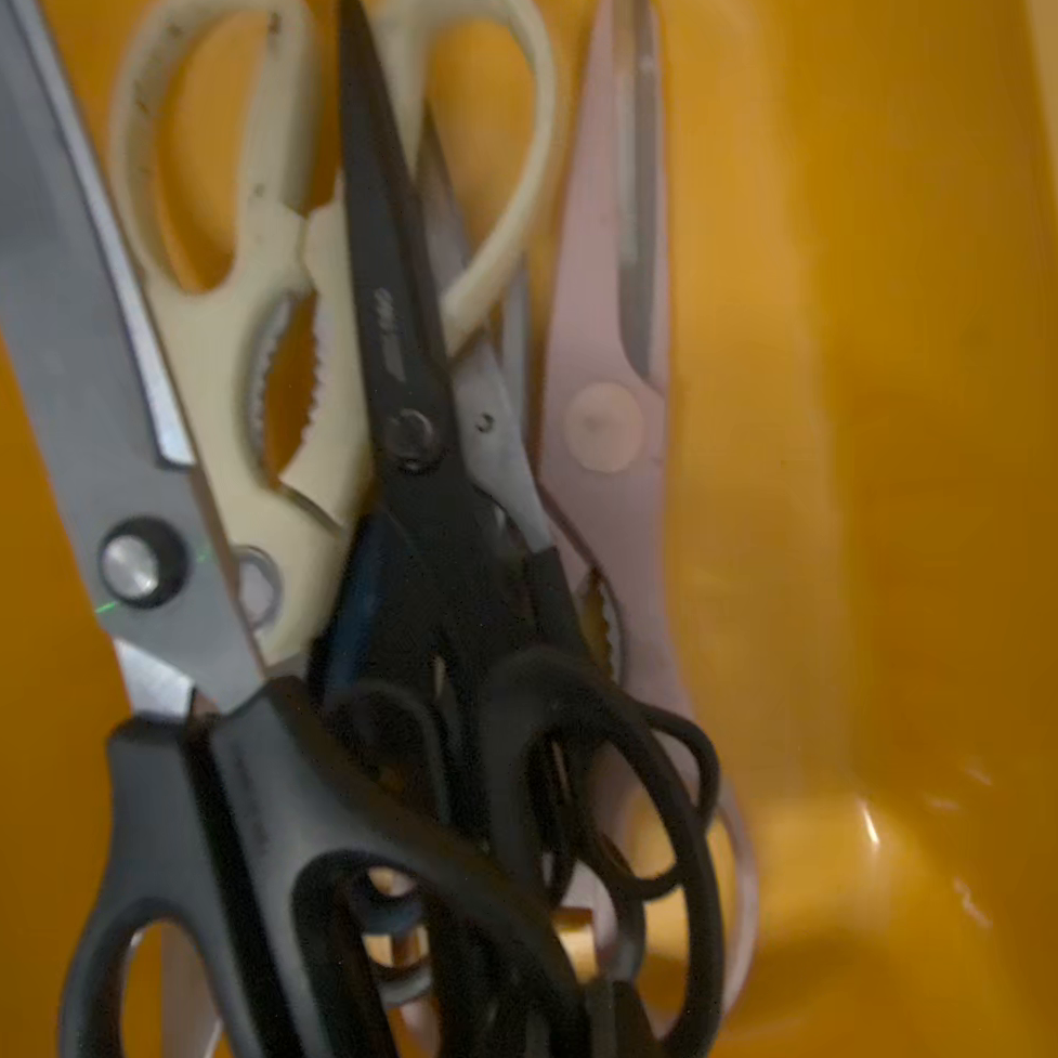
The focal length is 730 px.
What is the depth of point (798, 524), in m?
0.150
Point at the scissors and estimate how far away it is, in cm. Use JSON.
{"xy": [610, 321], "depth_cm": 14.1}
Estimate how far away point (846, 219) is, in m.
0.132
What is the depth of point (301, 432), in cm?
13.3
